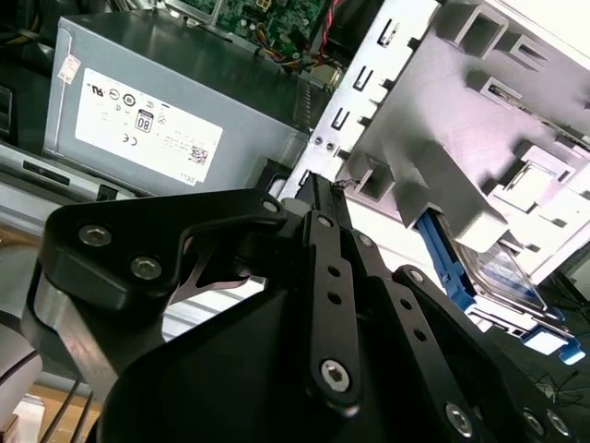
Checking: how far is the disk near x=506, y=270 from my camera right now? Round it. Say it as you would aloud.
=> Thirty-two centimetres.
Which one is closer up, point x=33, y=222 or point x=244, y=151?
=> Point x=244, y=151.
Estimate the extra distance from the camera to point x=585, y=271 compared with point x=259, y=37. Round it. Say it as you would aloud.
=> Ninety-eight centimetres.
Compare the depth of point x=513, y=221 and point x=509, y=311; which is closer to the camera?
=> Point x=509, y=311.
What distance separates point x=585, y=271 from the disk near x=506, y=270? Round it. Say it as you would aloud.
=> One hundred thirty centimetres.
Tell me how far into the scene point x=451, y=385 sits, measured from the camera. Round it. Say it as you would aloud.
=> Seven centimetres.
